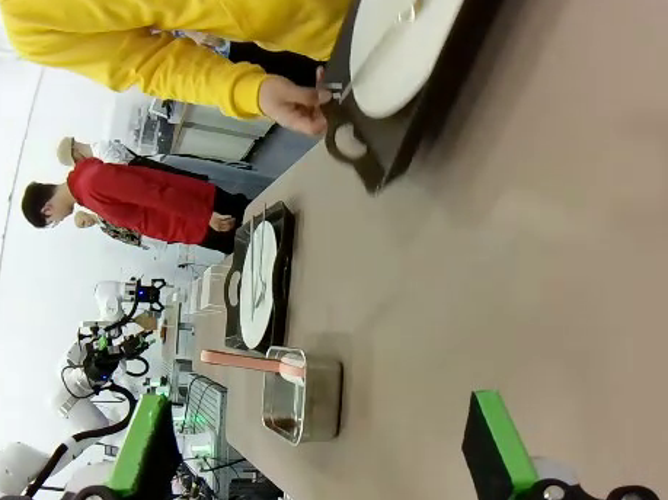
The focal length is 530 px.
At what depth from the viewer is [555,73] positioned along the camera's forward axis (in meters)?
0.388

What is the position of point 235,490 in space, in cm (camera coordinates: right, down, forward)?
(-42.1, 102.0, 205.0)

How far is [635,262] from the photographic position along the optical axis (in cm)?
30.1

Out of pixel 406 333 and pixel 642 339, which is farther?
pixel 406 333

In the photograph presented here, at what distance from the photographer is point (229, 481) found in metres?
2.042

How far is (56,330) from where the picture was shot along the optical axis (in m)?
4.039

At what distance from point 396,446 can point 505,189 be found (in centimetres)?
28.7

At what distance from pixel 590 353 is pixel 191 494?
2.506 m

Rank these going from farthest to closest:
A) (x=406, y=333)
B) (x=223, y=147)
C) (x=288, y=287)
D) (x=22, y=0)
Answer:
(x=223, y=147), (x=288, y=287), (x=22, y=0), (x=406, y=333)

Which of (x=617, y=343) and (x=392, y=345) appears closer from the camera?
(x=617, y=343)

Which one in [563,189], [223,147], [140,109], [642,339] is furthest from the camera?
[223,147]

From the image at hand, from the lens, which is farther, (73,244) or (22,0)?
(73,244)

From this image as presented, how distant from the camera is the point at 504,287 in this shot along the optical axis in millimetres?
419

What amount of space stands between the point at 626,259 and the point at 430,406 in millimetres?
249

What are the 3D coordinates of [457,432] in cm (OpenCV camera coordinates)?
(11.0, 16.2, 44.0)

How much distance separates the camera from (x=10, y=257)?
3897 mm

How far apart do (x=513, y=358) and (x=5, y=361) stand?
14.980 feet

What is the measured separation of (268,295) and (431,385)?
1.729 ft

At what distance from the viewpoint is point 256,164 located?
520.1 centimetres

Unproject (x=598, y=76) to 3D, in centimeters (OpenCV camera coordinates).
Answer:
(19.7, -13.1, 34.5)

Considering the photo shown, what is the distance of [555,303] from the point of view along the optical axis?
364 millimetres

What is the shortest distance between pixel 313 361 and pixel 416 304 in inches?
7.26

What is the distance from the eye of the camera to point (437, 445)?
464mm
